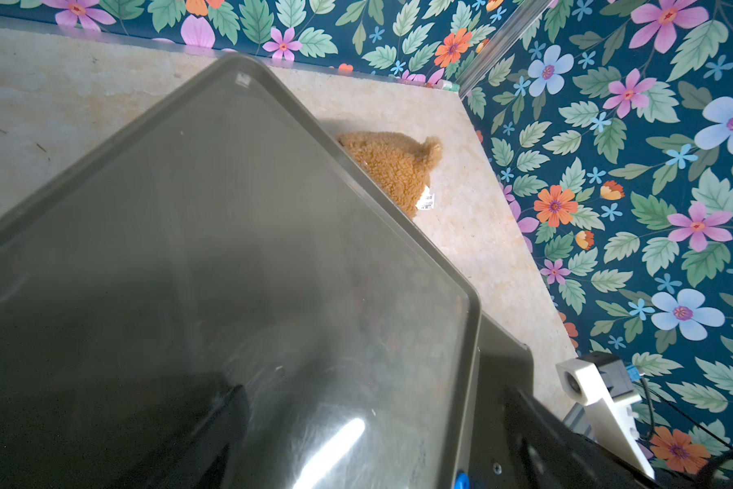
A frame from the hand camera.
What is the remaining forward travel for the fingers to reach the brown plush toy (cm)?
24.9 centimetres or so.
End effector frame, image vertical: up or down toward the brown plush toy?
Up, as the camera sees it.
Do I correct left or right to get aligned with the brown plush toy?
Right.
